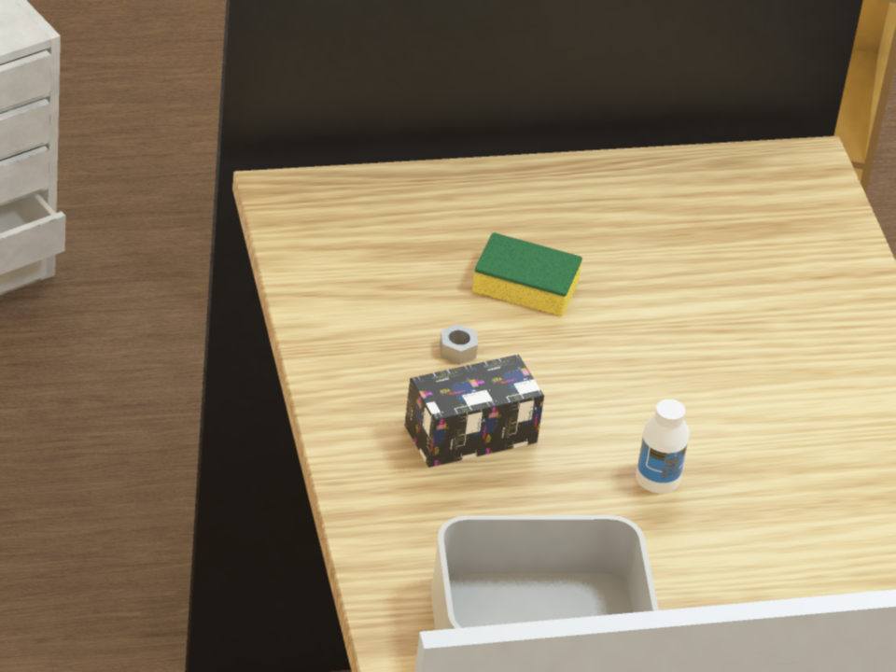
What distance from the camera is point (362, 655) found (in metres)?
3.39

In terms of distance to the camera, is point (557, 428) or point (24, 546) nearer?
point (557, 428)

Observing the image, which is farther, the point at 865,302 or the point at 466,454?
the point at 865,302

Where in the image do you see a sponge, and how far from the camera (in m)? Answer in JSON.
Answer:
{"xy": [526, 273], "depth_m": 3.792}

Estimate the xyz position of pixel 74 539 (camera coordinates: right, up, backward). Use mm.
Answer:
(-518, -283, -4747)

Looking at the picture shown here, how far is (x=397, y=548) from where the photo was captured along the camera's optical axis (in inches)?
138.06

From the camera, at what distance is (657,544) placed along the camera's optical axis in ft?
11.63

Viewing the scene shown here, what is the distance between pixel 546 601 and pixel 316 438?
0.32 m

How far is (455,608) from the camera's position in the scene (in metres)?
3.45

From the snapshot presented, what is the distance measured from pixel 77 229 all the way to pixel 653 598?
6.756 feet

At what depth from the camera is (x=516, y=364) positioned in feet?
11.90

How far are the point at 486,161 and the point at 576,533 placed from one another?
66.9cm

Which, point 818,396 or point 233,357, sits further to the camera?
point 233,357

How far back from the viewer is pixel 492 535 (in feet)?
11.32

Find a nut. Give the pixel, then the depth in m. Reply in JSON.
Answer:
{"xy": [455, 339], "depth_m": 3.743}

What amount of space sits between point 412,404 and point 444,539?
0.22m

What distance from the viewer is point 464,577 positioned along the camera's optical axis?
11.419 feet

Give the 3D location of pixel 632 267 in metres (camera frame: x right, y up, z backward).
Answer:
(0.208, 0.078, -3.872)

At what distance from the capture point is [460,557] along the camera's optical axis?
346.8cm
